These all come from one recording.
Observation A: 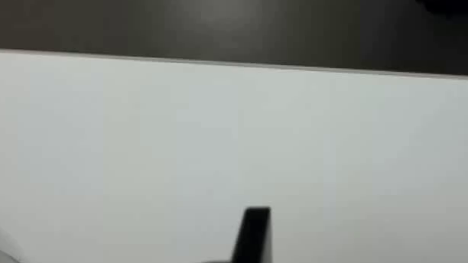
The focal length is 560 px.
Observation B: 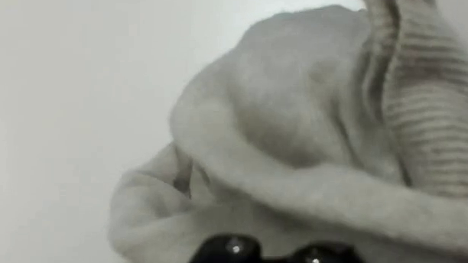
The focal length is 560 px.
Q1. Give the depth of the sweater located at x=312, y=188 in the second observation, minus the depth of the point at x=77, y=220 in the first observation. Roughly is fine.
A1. -385 mm

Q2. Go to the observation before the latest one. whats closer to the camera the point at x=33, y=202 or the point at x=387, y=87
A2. the point at x=387, y=87

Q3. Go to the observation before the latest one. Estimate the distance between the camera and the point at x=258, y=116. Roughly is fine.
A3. approximately 449 mm

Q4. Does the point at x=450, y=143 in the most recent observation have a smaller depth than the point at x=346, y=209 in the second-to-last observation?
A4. yes

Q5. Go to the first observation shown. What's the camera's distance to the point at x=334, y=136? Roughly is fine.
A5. approximately 429 mm

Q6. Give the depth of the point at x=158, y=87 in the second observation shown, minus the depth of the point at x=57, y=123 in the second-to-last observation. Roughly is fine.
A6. -76 mm

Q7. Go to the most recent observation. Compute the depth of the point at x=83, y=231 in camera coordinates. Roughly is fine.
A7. approximately 412 mm

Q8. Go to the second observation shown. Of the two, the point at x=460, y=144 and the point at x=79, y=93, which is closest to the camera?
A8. the point at x=460, y=144

